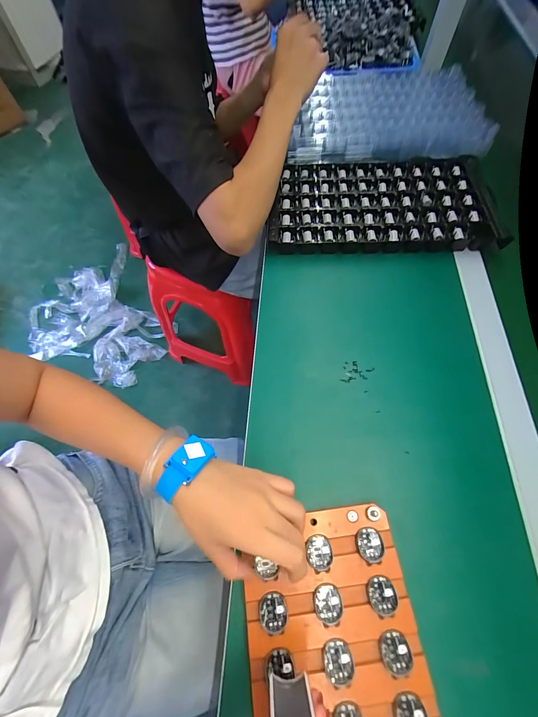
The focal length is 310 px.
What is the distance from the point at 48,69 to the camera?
66.57 inches

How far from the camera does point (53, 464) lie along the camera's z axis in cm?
38.9

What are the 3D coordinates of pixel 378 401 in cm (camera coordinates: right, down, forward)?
(13.6, 5.3, 38.3)

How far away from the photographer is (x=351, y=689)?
256 mm

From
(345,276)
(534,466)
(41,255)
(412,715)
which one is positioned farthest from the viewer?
(41,255)

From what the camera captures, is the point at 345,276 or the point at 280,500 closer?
the point at 280,500

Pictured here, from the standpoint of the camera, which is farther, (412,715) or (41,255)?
(41,255)

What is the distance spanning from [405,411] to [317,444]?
114mm

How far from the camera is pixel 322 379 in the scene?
1.298 feet

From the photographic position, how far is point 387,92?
23.01 inches

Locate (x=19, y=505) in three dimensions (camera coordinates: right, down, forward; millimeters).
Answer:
(-250, 147, 308)

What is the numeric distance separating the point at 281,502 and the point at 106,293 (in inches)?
48.42

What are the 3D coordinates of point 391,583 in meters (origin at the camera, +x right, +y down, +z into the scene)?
(0.114, 0.209, 0.286)

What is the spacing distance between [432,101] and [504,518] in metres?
0.698

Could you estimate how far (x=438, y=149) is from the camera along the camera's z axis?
0.547 metres

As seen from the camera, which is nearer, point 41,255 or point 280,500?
point 280,500

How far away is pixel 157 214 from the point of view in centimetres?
61.2

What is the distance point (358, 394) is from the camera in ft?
1.275

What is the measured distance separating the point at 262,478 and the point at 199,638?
243 millimetres

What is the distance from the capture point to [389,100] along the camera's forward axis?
22.78 inches

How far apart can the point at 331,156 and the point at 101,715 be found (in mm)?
840

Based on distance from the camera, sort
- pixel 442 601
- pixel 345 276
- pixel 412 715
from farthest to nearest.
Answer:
pixel 345 276, pixel 442 601, pixel 412 715

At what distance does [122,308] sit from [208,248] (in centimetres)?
78.1
